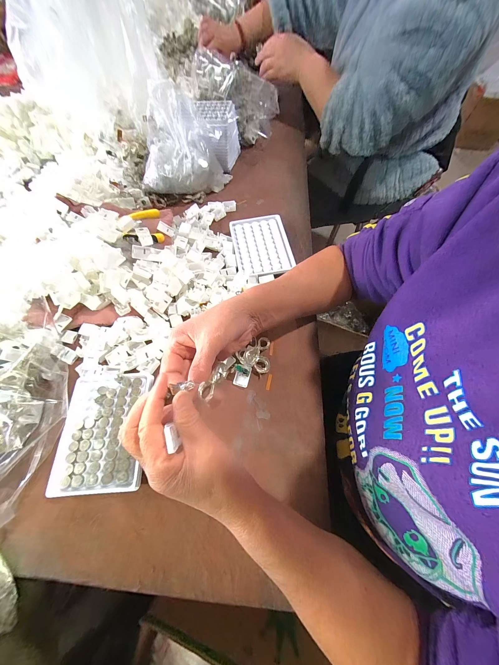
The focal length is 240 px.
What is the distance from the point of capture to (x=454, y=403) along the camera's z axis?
176 mm

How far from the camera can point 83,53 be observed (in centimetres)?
48.0

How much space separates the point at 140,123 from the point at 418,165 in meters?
0.743

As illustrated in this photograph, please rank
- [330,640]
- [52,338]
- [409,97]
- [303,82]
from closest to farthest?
1. [330,640]
2. [52,338]
3. [409,97]
4. [303,82]

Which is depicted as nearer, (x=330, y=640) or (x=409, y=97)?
(x=330, y=640)

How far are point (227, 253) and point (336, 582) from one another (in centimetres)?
41.8

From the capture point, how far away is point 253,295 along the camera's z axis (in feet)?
0.874

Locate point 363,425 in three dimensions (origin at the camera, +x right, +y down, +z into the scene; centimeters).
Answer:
(11.8, 9.6, 25.0)

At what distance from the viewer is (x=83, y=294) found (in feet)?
1.106

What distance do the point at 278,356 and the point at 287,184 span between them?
0.420 meters

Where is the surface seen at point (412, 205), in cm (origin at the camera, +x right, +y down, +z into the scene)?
(17.0, -13.2, 25.2)

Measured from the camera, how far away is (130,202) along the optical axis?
1.574 ft

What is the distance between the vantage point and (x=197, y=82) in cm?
52.0

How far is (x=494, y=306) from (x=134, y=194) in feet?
1.932

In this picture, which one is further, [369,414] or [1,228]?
[1,228]

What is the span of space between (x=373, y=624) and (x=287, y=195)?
2.016 feet

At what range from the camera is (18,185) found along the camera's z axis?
55.7cm

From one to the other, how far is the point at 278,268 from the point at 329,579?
36.9cm

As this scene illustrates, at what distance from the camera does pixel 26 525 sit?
0.873ft

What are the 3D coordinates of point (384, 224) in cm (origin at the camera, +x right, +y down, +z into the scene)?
(16.4, -13.1, 29.4)

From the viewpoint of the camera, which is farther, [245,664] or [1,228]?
[1,228]

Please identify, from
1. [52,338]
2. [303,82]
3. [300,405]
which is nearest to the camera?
[300,405]

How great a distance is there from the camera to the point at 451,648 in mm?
170
